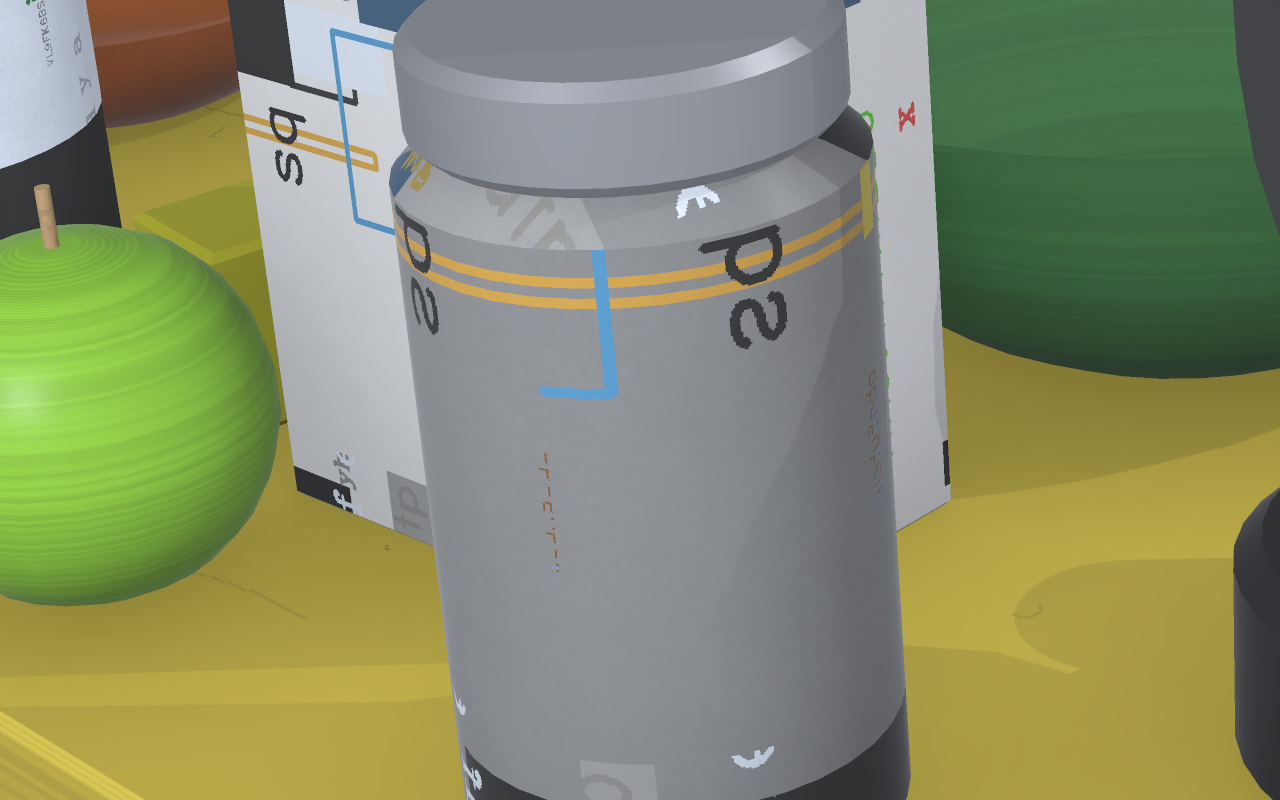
Which would the camera see as farther away: the spot at pixel 168,673 or the spot at pixel 672,105?
Answer: the spot at pixel 168,673
Which would the camera see as farther away: the spot at pixel 962,26 or the jar at pixel 653,398?
Answer: the spot at pixel 962,26
Which would the camera see as farther away: the spot at pixel 128,333 or the spot at pixel 1192,9?
Answer: the spot at pixel 1192,9
How far back from the lens is the spot at pixel 266,500, in cm?
Answer: 59.0 centimeters
Compute the depth of the spot at pixel 1128,342 in camera coordinates. Give it in cm.
Answer: 57.1 centimeters
